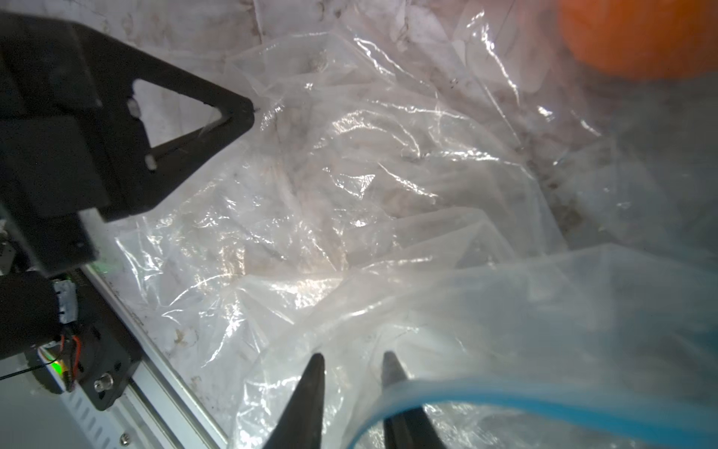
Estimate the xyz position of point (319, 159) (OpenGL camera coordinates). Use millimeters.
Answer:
(-22, 39, -166)

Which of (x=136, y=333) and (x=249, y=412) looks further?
(x=136, y=333)

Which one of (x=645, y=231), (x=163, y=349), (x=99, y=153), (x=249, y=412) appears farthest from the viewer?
(x=163, y=349)

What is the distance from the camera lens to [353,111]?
158 mm

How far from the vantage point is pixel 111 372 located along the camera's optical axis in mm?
217

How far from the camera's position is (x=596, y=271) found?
0.415 feet

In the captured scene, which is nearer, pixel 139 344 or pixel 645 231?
pixel 645 231

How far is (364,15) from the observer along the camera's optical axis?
0.15 metres

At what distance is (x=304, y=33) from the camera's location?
166 millimetres

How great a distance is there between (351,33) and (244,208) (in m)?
0.13

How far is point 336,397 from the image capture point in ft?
0.55

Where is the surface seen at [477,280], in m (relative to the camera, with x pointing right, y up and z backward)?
(0.070, -0.030, -0.142)

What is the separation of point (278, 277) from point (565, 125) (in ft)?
0.61

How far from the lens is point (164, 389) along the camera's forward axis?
21.6 cm

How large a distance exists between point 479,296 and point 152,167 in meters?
0.17

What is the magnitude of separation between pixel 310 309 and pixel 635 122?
199 mm

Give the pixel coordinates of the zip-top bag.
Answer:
[349, 186]

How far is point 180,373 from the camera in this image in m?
0.21

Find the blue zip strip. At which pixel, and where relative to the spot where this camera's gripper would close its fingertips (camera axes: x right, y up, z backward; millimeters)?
(507, 396), offset (85, -39, -45)
